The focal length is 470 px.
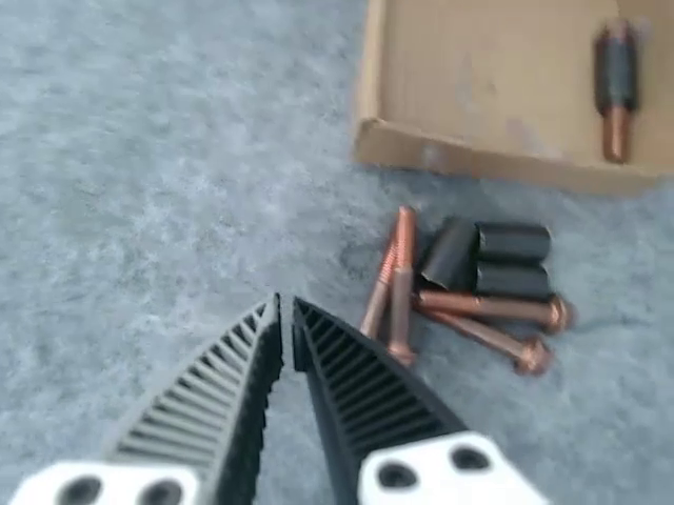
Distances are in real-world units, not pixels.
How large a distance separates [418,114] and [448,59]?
34mm

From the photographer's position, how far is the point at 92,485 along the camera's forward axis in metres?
0.070

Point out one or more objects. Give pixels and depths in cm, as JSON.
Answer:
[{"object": "cardboard box", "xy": [464, 159], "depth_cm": 20.2}, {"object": "bolts", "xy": [401, 288], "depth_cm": 19.9}]

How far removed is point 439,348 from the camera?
205 millimetres

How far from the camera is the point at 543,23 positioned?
0.243 metres

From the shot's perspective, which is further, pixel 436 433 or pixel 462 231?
pixel 462 231

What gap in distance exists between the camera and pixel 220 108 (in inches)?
8.56

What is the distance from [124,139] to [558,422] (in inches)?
8.88

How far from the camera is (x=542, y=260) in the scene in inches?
8.36

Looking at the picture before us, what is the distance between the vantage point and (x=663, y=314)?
20.9 cm

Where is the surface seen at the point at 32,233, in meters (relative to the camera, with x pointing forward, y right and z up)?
(0.206, -0.131, 0.010)

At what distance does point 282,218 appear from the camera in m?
0.211

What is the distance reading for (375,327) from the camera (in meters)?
0.200

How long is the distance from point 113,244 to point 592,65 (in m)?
0.246

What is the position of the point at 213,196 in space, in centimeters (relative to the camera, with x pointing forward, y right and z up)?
(21.1, -5.4, 2.7)

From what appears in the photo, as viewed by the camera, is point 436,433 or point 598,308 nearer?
point 436,433

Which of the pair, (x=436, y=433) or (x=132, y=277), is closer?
(x=436, y=433)

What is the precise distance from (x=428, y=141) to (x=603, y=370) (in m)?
0.125
